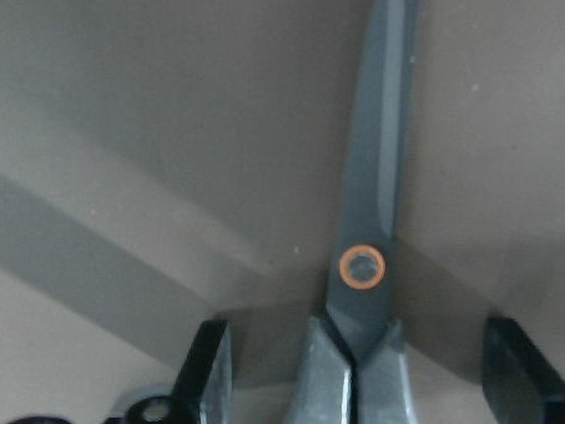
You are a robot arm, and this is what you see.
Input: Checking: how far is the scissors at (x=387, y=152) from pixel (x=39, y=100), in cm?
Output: 8.2 centimeters
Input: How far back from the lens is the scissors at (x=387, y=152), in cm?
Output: 13.0 centimeters
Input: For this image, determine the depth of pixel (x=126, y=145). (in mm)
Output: 140 millimeters
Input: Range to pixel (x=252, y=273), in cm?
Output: 14.4 centimeters
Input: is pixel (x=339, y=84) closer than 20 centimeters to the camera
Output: Yes
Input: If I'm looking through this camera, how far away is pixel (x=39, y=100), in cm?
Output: 13.9 centimeters
